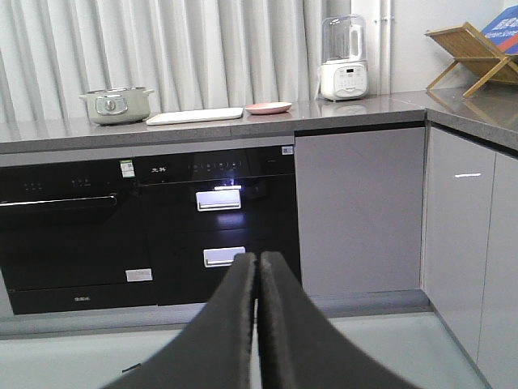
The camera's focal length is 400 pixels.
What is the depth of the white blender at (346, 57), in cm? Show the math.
Actual span: about 22.3 cm
Edge pixels: (321, 59), (366, 56)
Span in pixels = sqrt((366 - 321)^2 + (59 - 56)^2) = 45 px
Depth = focal length * actual span / span in pixels = 400 * 22.3 / 45 = 198.2 cm
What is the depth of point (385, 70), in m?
1.973
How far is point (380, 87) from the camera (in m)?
2.001
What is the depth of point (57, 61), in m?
2.002
